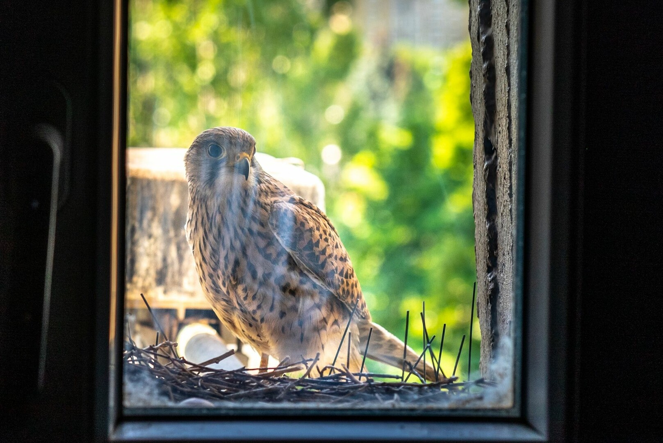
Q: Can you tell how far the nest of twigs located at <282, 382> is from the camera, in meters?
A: 0.81 m
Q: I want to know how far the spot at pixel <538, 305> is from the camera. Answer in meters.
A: 0.68 m
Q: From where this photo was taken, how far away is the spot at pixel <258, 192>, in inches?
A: 37 in
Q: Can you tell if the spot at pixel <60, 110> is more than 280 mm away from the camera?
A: Yep
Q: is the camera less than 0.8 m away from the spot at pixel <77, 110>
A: Yep
